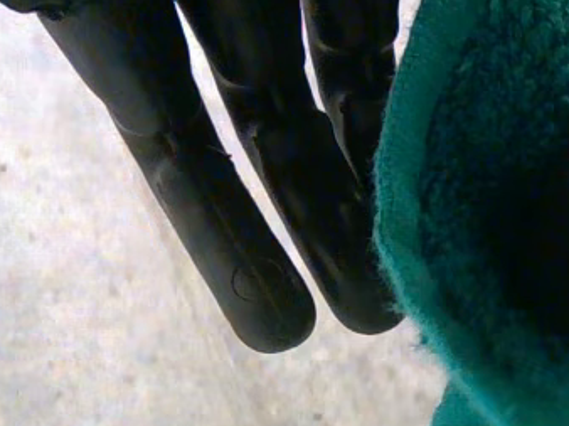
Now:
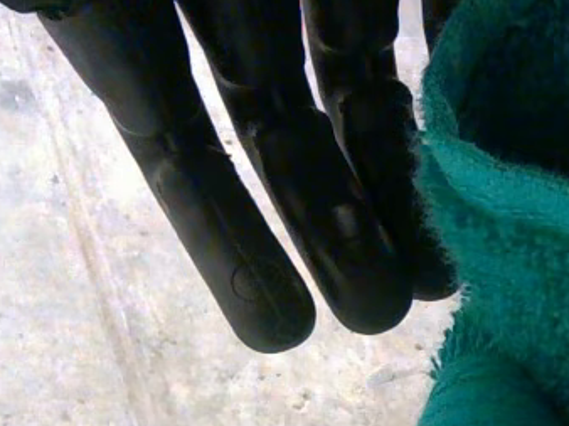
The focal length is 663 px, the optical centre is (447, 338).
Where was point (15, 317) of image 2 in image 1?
[55, 191]
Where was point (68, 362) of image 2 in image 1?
[111, 237]
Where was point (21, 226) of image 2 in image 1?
[51, 95]
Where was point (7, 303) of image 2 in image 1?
[45, 176]
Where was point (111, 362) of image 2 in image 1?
[156, 238]
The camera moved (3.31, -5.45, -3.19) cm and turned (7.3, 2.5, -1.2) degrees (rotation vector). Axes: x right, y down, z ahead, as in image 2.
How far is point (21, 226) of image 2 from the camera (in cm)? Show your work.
In image 1: (51, 95)
Lens distortion: too large to triangulate
Depth ≈ 76.5 cm
